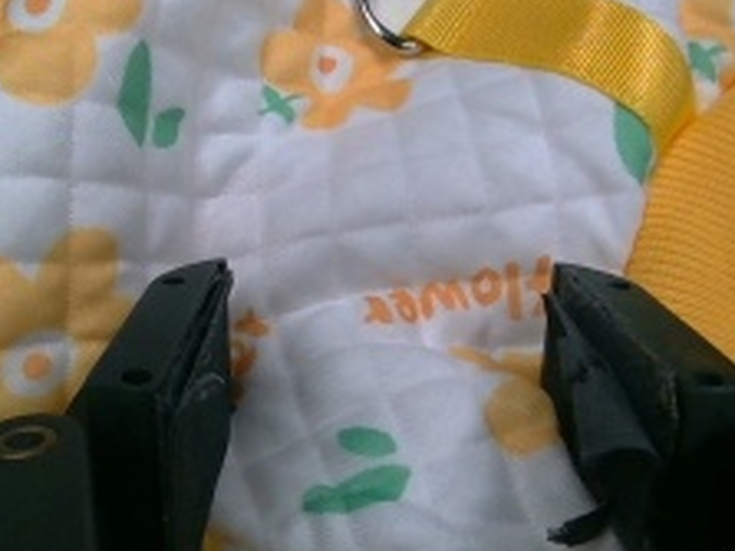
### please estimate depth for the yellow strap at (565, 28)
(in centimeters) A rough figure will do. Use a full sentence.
Seen from the camera, the yellow strap at (565, 28) lies at a depth of 11 centimeters.

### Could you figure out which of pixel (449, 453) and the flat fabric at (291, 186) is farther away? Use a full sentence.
Measured from the camera, the farther of pixel (449, 453) and the flat fabric at (291, 186) is the flat fabric at (291, 186).

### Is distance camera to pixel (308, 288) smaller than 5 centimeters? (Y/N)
N

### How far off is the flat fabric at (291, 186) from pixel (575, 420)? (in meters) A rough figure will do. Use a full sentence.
Between pixel (575, 420) and the flat fabric at (291, 186), the distance is 0.05 meters.

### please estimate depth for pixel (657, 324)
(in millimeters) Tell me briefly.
Looking through the camera, pixel (657, 324) is about 79 millimeters away.

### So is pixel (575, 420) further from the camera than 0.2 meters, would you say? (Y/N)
N

